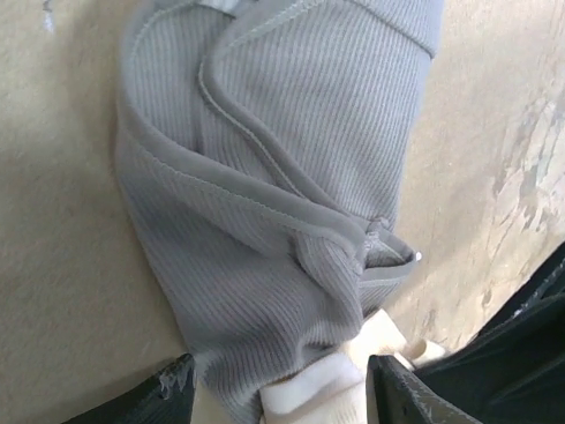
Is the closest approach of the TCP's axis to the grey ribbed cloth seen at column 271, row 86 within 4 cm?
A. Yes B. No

B. No

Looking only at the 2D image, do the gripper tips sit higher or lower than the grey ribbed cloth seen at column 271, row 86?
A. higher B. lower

B. lower

